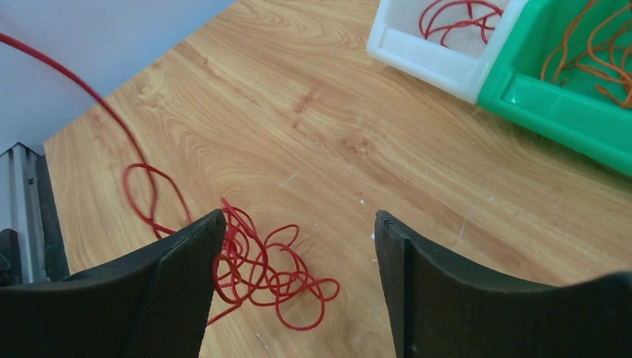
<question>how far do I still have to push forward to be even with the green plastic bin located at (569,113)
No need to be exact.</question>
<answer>roughly 7 centimetres</answer>
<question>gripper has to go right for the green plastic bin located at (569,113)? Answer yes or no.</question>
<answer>yes</answer>
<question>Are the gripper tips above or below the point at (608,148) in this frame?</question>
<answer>below</answer>
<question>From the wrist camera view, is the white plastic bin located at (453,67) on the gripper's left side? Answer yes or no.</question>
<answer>no</answer>
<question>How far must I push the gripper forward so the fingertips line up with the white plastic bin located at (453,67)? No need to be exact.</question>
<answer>roughly 14 centimetres</answer>
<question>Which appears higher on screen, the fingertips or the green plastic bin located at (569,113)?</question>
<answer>the green plastic bin located at (569,113)</answer>
